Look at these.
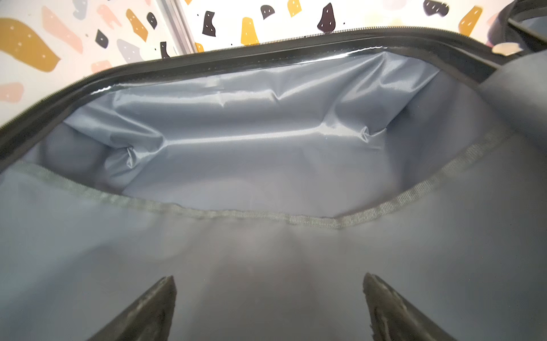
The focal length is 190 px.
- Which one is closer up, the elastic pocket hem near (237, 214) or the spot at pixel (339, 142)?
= elastic pocket hem near (237, 214)
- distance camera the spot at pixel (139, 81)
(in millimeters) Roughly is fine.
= 231
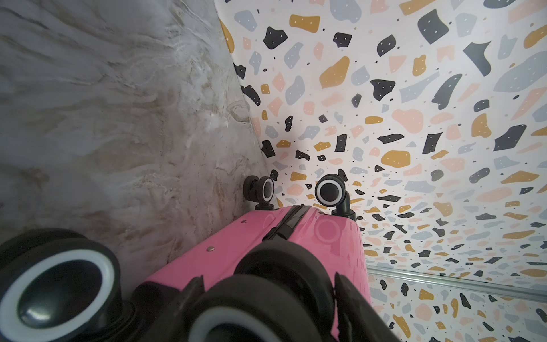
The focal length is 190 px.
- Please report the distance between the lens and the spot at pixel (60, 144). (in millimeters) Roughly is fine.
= 139
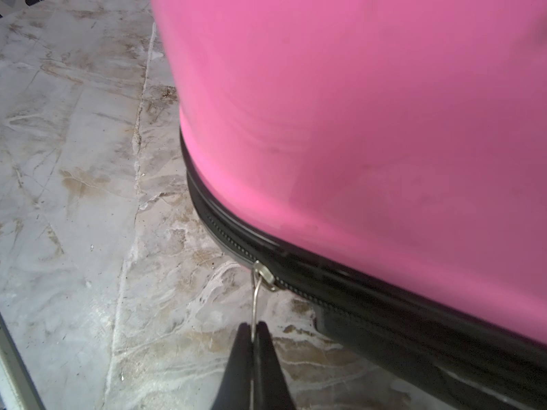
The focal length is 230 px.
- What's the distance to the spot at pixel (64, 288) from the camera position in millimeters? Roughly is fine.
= 184
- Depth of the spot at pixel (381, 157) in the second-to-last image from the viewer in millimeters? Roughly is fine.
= 468
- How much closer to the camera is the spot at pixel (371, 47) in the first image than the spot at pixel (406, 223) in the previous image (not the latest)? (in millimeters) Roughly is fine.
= 414
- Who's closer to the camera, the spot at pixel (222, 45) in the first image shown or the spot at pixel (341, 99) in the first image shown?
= spot at pixel (341, 99) in the first image shown
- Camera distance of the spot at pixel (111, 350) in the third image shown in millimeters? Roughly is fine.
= 169
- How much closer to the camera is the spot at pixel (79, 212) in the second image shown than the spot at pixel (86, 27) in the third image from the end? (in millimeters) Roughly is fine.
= 122
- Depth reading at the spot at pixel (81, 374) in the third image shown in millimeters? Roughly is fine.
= 161
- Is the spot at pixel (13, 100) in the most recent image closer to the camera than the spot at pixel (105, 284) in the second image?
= no
